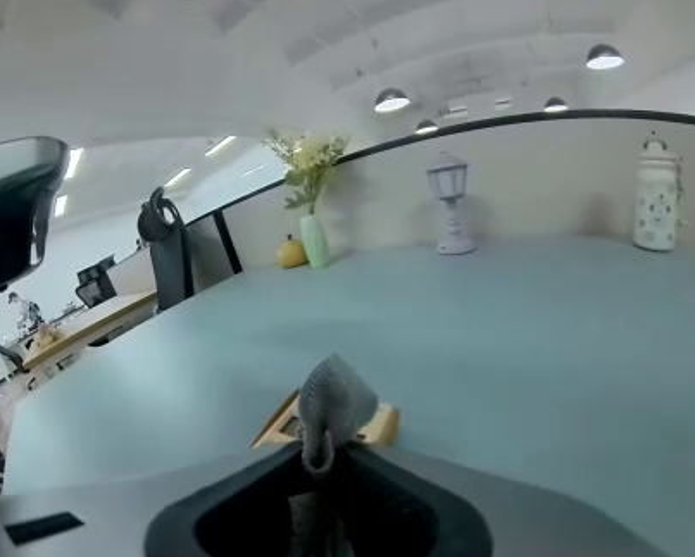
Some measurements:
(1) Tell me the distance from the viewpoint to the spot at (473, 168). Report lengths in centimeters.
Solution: 52.2 centimetres.
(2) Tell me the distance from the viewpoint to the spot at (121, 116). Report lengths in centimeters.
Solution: 178.0 centimetres.
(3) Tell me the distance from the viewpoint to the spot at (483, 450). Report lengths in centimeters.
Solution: 12.1 centimetres.
